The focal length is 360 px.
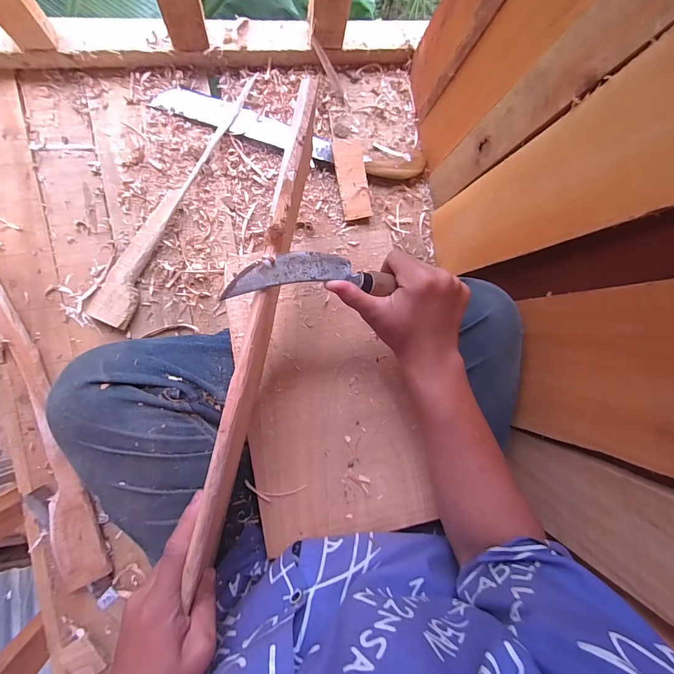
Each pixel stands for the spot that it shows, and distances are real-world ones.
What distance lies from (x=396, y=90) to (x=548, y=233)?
1.352ft

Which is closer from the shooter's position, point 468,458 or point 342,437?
point 468,458

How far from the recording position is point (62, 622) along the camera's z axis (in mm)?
541

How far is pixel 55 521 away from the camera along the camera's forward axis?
520 millimetres

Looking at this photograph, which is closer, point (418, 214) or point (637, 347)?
point (637, 347)

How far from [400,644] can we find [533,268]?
387 mm

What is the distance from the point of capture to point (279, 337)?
402mm

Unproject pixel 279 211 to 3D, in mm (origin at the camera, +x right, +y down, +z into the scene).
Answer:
(-39, -85, 243)

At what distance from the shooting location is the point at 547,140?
1.182 ft

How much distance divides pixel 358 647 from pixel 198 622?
0.132m

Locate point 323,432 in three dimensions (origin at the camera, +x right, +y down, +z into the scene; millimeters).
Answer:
(-15, 103, 393)

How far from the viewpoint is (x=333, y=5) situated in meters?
0.496

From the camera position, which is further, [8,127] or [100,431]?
[8,127]

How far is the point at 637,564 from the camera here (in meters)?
0.336

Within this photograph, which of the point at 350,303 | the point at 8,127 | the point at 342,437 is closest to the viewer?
the point at 350,303

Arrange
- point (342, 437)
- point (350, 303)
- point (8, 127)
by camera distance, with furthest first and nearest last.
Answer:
point (8, 127) > point (342, 437) > point (350, 303)

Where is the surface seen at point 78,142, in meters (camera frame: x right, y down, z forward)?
(-0.387, -0.291, 0.543)

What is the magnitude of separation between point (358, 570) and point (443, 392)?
180 mm

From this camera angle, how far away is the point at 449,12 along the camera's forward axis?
474mm

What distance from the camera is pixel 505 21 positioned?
38.5 cm

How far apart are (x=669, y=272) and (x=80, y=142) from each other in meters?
0.740

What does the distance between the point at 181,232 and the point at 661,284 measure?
591mm

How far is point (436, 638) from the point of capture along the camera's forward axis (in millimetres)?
238
